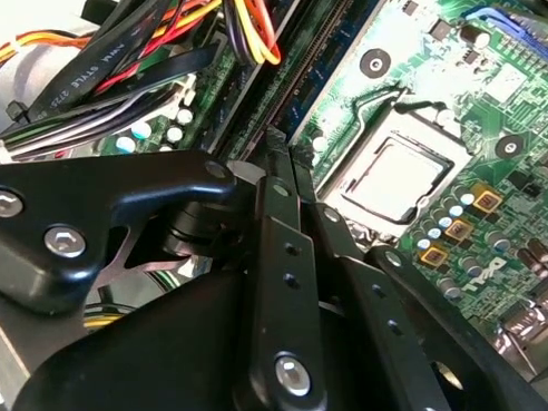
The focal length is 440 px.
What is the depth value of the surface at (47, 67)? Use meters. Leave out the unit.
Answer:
0.176
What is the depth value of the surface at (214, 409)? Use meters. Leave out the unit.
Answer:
0.062
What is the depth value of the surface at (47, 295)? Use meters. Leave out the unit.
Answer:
0.065
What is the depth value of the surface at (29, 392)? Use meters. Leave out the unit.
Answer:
0.053
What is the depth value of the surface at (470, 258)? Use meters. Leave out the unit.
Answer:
0.231
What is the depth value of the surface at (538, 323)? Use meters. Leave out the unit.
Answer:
0.252
